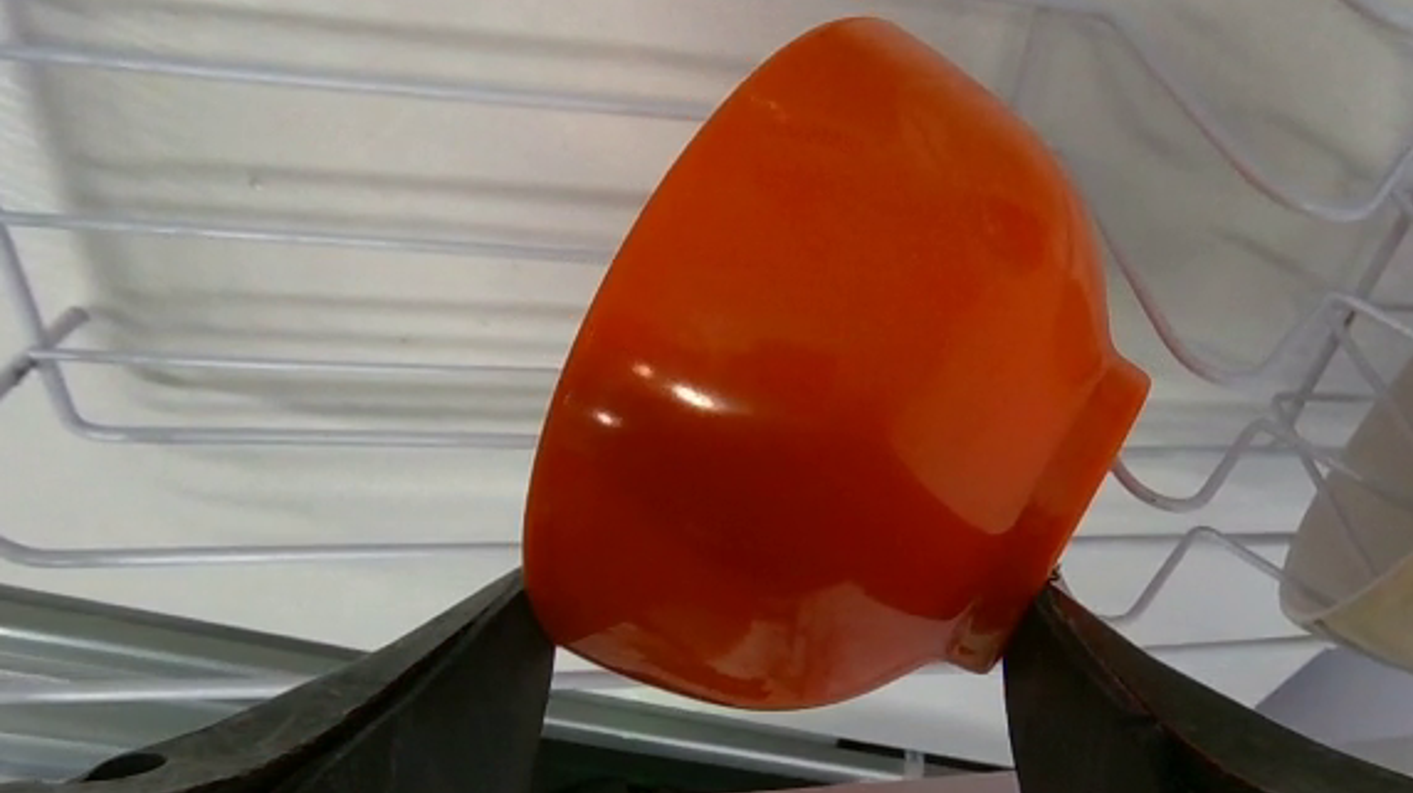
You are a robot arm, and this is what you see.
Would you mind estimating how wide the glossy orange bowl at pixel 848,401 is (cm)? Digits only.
6
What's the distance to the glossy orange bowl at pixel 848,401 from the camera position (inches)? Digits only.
4
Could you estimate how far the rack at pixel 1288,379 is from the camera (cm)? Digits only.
29
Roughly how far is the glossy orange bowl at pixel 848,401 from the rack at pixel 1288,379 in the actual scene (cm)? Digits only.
23
